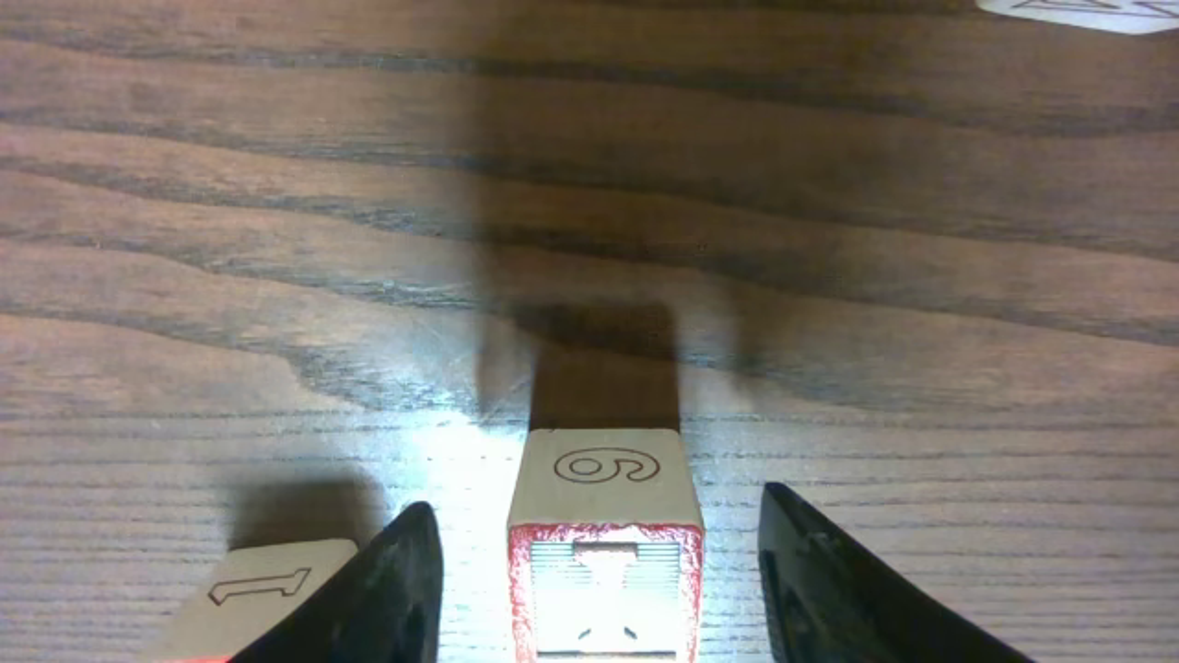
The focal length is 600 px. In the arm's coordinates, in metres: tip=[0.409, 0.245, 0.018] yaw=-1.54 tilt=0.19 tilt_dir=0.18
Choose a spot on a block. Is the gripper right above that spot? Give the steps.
Block: at (603, 518)
Where the gripper would land: (582, 548)
Gap right in the image ≈ 0.003 m
Gap up in the image ≈ 0.008 m
Image right, in the arm's axes = (cos(yaw), sin(yaw)) = (cos(-1.54), sin(-1.54)) = (0.031, -1.000)
Image up, in the arm's axes = (-sin(yaw), cos(yaw)) = (1.000, 0.031)
Move = gap right × image right + gap up × image up = 0.003 × (0.031, -1.000) + 0.008 × (1.000, 0.031) = (0.008, -0.003) m
Target = tip + move = (0.409, 0.245) + (0.008, -0.003) = (0.417, 0.242) m
Length of the move = √(0.008² + (-0.003)²) = 0.009 m
Lined up (within 0.02 m)? 0.009 < 0.02, so yes
